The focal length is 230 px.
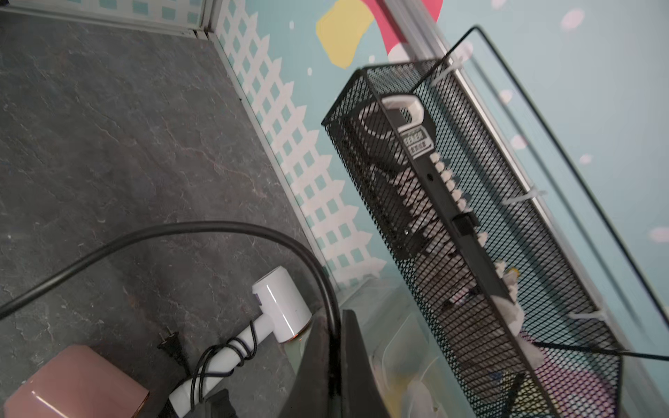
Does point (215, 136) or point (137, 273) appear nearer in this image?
point (137, 273)

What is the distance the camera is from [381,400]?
0.061 m

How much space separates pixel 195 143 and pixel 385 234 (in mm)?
455

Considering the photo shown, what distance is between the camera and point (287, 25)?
491 millimetres

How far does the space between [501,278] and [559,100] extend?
197 mm

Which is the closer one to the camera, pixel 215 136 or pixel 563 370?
pixel 563 370

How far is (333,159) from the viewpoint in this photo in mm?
507

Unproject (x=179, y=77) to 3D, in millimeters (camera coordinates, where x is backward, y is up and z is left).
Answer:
(-537, 268, 344)

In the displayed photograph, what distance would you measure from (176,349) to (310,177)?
390 mm

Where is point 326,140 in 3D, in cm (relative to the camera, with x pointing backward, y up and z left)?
(-50.7, 12.4, 0.6)

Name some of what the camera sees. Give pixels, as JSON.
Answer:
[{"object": "cord", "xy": [216, 228]}]

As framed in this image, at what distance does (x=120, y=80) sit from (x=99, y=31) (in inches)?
4.36

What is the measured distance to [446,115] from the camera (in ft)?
0.986

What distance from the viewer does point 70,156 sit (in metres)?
0.378

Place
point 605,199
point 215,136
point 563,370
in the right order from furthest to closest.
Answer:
point 215,136
point 563,370
point 605,199

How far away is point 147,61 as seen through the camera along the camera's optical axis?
50.5cm

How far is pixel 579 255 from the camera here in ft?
0.930

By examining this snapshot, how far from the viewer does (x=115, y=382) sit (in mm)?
285
